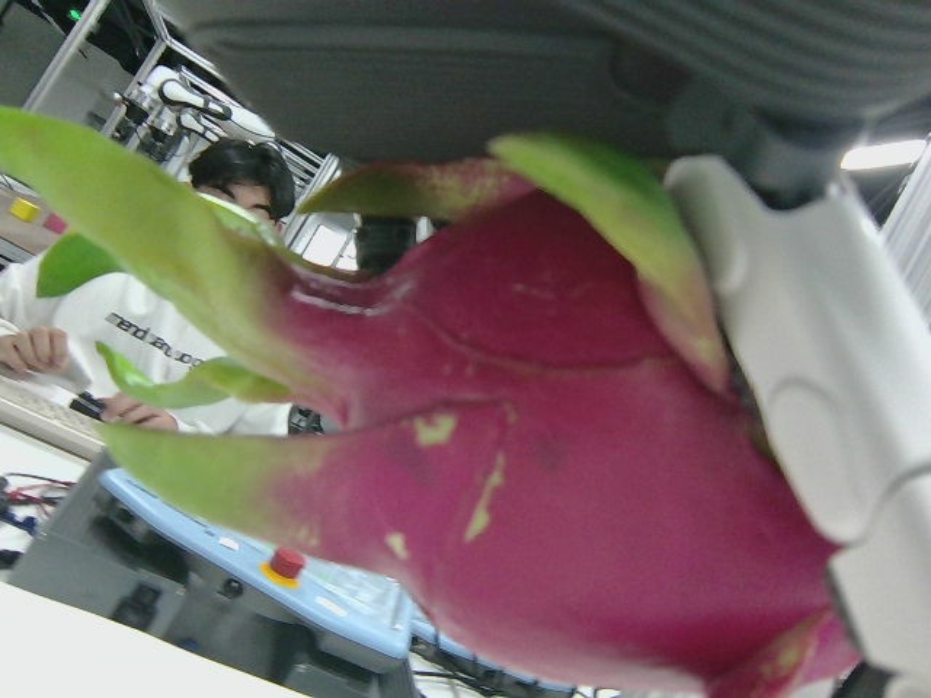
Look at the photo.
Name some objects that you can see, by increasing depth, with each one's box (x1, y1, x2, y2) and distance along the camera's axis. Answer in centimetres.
- red emergency stop button: [260, 547, 305, 587], 55.9 cm
- blue gray control panel: [100, 468, 416, 672], 57.6 cm

